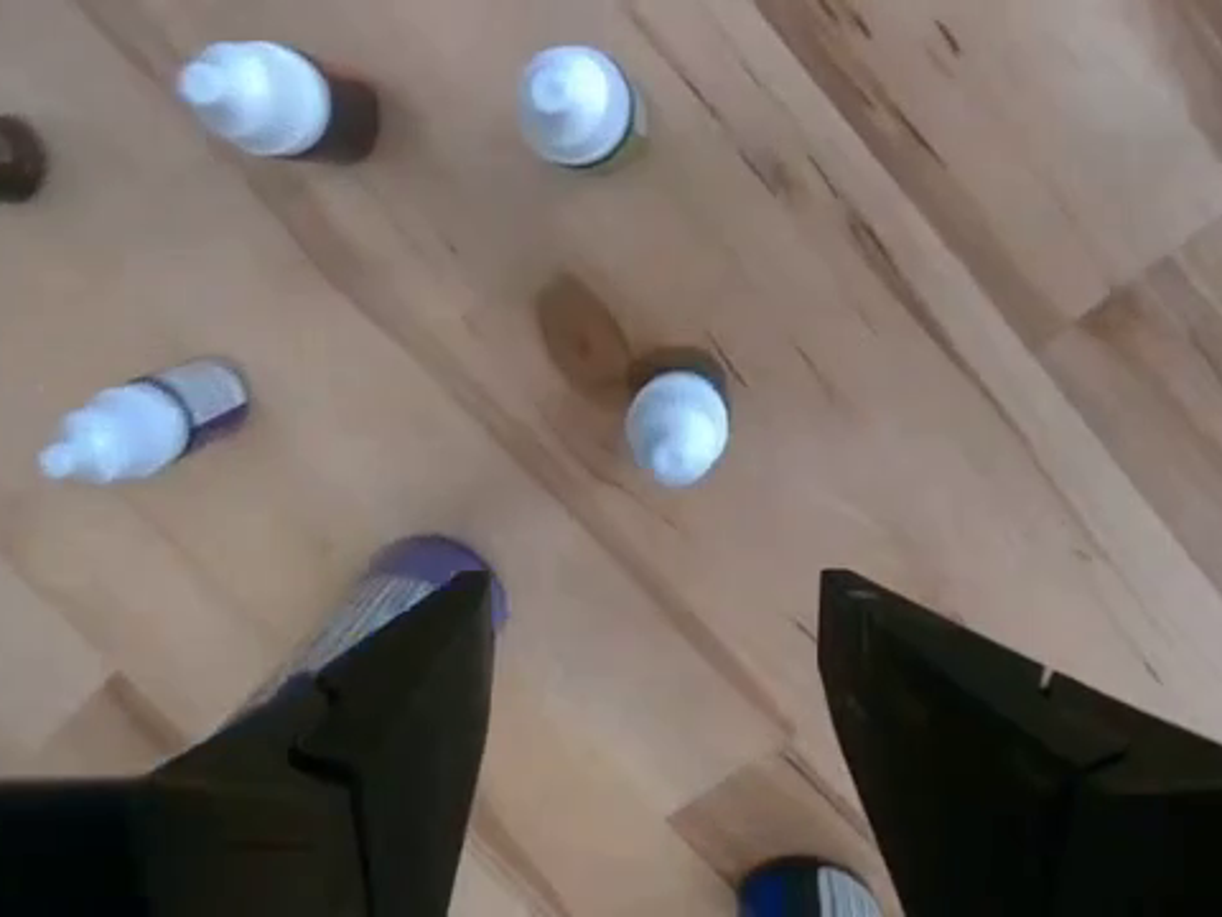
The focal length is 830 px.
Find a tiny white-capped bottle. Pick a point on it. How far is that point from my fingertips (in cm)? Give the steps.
Where the fingertips would meet: pixel (666, 599), depth ≈ 10.9 cm
Tiny white-capped bottle: pixel (146, 421), depth ≈ 15.6 cm
Ahead = object depth - fingertip depth = 15.6 - 10.9 = 4.7 cm
Right of the fingertips ≈ -9.4 cm
Down from the fingertips ≈ -2.6 cm
Straight-line distance = √(ahead² + right² + down²) = √(4.7² + (-9.4)² + (-2.6)²) = 10.8 cm
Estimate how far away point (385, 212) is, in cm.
17.0
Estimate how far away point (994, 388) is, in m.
0.164
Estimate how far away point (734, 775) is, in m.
0.200
